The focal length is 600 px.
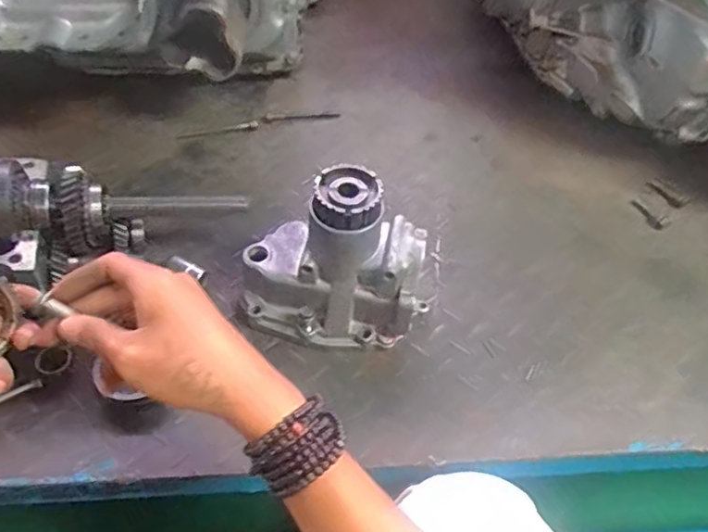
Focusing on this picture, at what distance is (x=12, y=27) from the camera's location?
2.125 feet

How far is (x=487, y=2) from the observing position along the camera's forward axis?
909mm

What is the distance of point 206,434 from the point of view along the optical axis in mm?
522

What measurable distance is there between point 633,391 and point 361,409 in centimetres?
25.8

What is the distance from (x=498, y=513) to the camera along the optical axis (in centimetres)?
46.9

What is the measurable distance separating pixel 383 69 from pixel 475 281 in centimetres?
43.2

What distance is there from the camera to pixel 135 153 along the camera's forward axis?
0.80 m

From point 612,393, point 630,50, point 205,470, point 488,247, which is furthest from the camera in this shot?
point 630,50

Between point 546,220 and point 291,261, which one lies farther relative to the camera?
point 546,220

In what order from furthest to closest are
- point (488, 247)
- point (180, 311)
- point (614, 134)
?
1. point (614, 134)
2. point (488, 247)
3. point (180, 311)

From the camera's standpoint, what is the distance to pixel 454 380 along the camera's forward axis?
57.8cm

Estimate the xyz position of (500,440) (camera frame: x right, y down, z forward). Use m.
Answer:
(0.130, 0.155, 0.539)

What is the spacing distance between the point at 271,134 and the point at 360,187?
0.34 metres

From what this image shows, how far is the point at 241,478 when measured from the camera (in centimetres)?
50.9

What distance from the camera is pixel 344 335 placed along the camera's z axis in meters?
0.59

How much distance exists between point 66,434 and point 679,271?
657 millimetres

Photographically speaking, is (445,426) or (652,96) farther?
(652,96)

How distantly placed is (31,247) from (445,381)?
0.40 metres

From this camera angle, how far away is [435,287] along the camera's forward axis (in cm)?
65.3

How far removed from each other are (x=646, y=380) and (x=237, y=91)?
2.113 ft

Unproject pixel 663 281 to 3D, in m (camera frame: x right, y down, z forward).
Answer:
(0.342, 0.017, 0.678)

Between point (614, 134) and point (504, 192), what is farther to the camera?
point (614, 134)

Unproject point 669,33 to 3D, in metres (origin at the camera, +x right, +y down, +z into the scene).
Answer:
(0.365, -0.268, 0.708)
